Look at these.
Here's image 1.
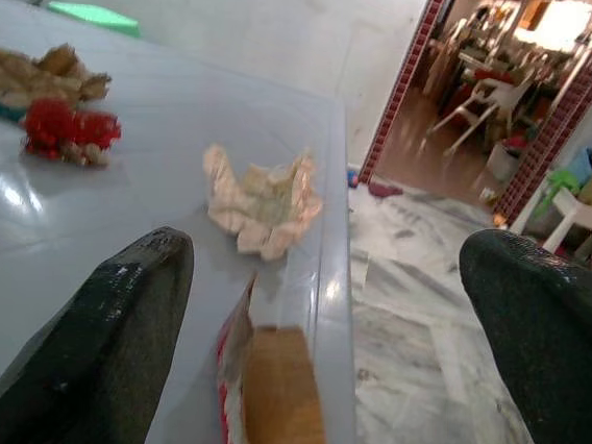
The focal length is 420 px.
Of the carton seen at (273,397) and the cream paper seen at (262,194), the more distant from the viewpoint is the cream paper.
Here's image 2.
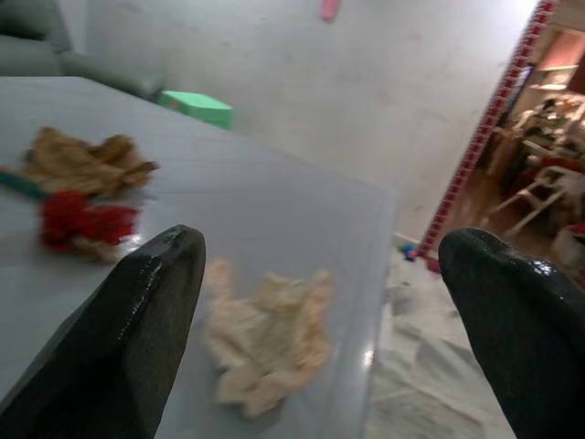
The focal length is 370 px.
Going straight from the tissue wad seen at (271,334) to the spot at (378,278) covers 201 millimetres.
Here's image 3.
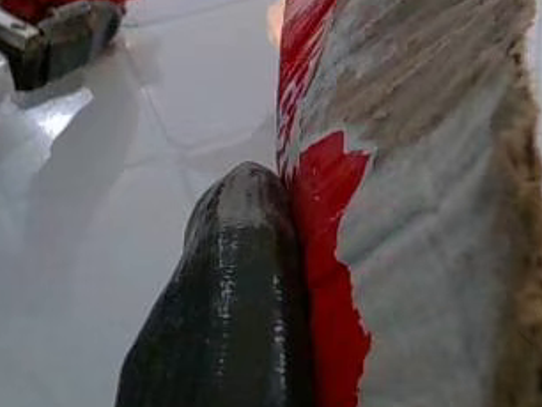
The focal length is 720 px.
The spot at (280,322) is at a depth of 70 millimetres.
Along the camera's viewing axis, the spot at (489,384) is 65 millimetres out.
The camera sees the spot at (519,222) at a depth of 65 millimetres.
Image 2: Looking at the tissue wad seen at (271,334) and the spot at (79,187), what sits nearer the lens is the tissue wad seen at (271,334).
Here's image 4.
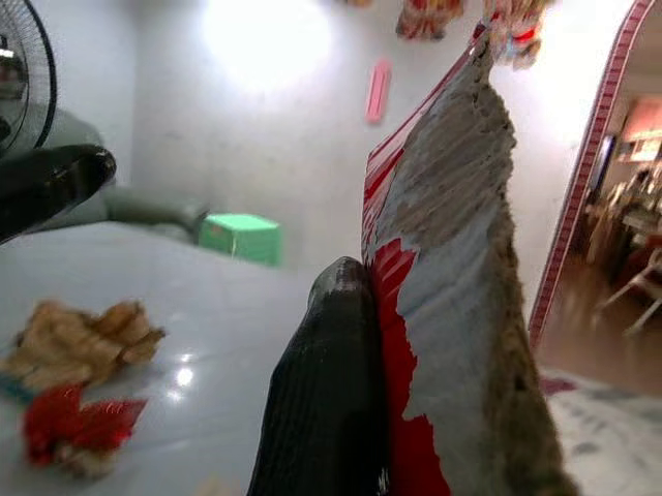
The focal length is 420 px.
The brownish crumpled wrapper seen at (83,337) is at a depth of 404 millimetres.
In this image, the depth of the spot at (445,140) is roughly 80 millimetres.
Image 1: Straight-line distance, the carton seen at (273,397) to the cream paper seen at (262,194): 187 millimetres.
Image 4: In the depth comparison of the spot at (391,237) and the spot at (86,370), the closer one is the spot at (391,237).
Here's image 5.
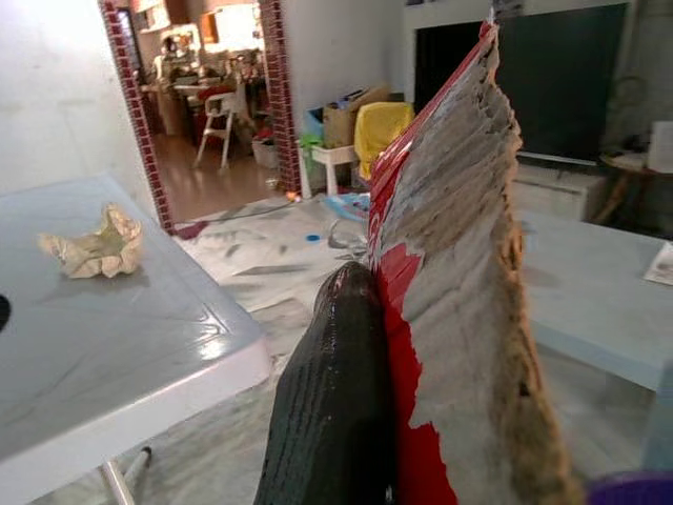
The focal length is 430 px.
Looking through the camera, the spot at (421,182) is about 84 millimetres away.
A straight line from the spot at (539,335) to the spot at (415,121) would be 789 millimetres long.
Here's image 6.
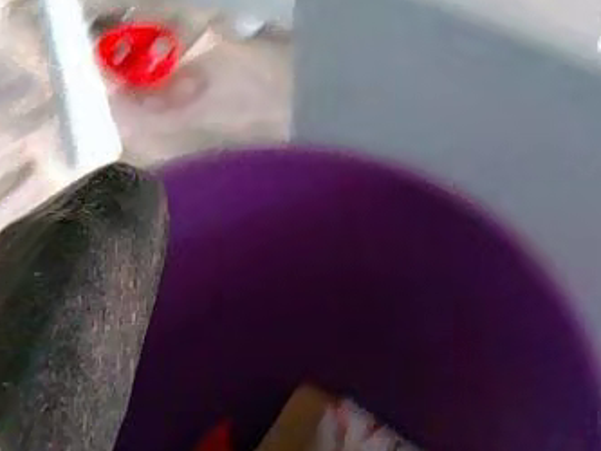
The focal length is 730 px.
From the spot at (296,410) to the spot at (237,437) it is 47 millimetres.
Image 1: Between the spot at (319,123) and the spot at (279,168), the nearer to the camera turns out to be the spot at (279,168).
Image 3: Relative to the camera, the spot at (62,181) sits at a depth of 276 millimetres.
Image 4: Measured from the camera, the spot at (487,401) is 62 millimetres away.
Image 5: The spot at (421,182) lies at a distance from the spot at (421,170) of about 4 millimetres.
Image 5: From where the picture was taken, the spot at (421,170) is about 87 millimetres away.
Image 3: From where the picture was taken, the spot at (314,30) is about 106 millimetres away.
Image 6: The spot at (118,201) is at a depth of 87 millimetres.
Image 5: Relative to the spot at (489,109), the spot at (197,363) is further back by 285 millimetres.
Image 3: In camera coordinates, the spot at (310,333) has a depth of 72 millimetres.
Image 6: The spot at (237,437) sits 551 millimetres from the camera.
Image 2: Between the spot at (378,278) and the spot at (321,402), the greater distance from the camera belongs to the spot at (378,278).
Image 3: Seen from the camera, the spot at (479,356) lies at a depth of 66 millimetres.
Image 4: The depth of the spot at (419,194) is 79 millimetres.
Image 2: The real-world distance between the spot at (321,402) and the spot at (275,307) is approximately 72 millimetres.
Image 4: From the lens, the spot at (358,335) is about 67 millimetres away.
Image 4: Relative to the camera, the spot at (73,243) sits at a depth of 799 millimetres.
